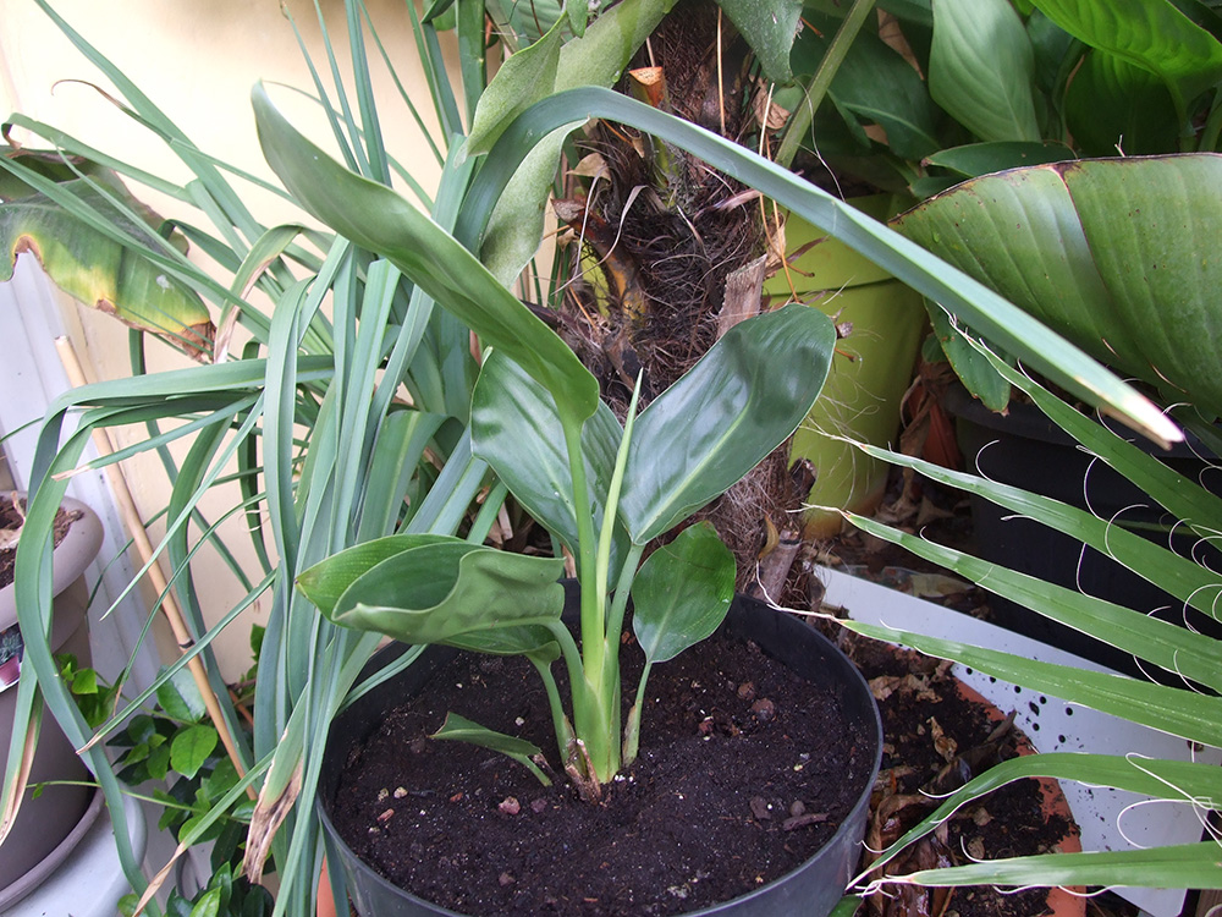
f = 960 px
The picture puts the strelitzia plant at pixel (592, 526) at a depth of 35.0 cm.
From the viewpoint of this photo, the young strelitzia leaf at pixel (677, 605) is 40.1 cm away.
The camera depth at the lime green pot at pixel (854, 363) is 70.7 cm.
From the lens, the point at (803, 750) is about 40.6 cm away.
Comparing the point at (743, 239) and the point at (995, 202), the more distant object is the point at (743, 239).
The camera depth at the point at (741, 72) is 42.6 cm.
